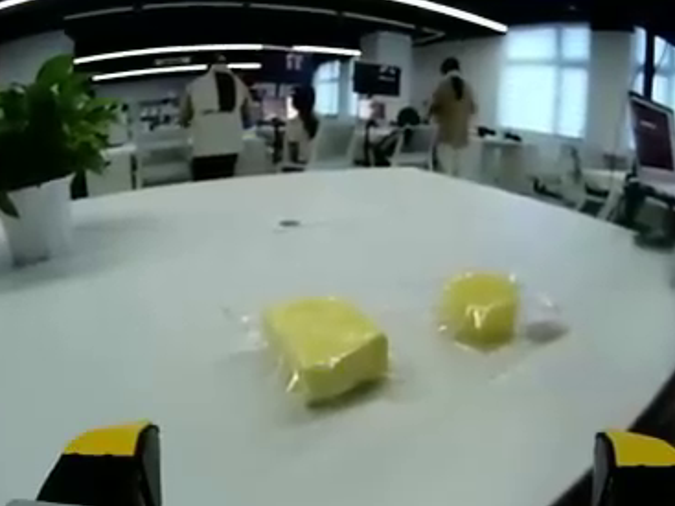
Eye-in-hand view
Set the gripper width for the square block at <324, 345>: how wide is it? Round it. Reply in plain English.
8 cm or so.

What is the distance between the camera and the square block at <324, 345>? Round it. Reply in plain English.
Close to 27 cm.

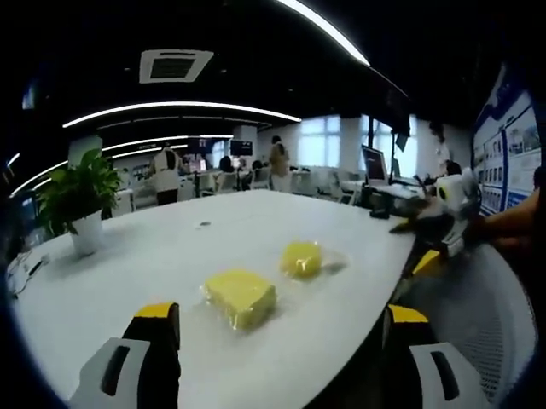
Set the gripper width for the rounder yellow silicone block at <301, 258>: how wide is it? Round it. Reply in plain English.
8 cm or so.

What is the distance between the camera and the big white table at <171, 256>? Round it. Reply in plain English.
Close to 38 cm.

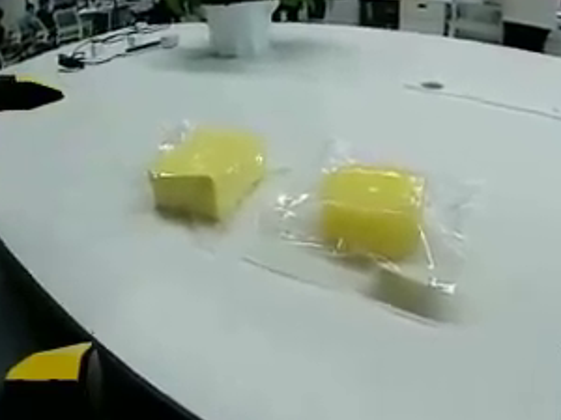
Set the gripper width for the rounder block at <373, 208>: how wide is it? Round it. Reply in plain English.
7 cm or so.

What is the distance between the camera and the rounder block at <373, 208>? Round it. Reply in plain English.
Close to 26 cm.

